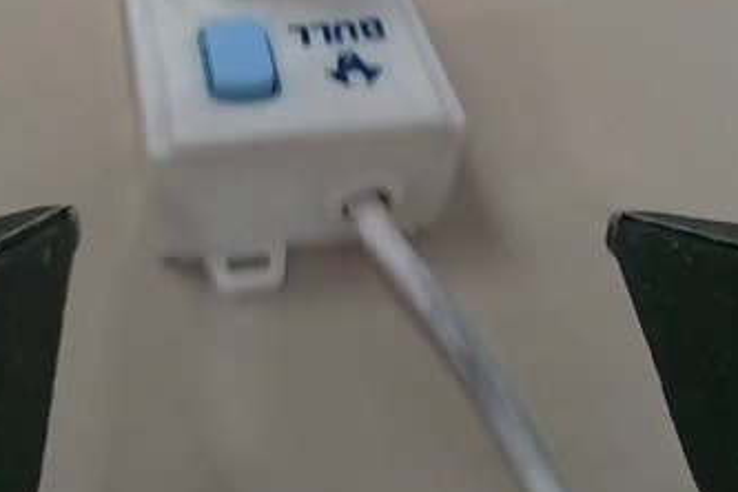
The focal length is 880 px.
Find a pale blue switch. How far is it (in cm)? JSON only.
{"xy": [236, 52], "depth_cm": 16.6}
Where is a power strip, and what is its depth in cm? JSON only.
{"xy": [295, 94], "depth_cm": 16.4}
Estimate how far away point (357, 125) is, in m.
0.161
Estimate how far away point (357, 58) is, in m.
0.173
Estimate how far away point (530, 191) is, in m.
0.200
